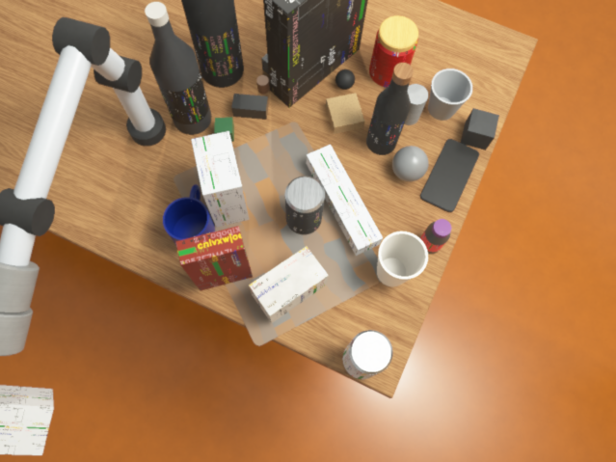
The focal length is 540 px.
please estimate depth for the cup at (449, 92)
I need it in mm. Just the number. 1080
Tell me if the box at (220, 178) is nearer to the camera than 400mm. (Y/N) N.
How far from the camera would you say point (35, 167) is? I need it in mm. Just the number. 722
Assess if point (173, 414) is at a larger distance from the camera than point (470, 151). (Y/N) Y.
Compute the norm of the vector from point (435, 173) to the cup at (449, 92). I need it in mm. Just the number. 175
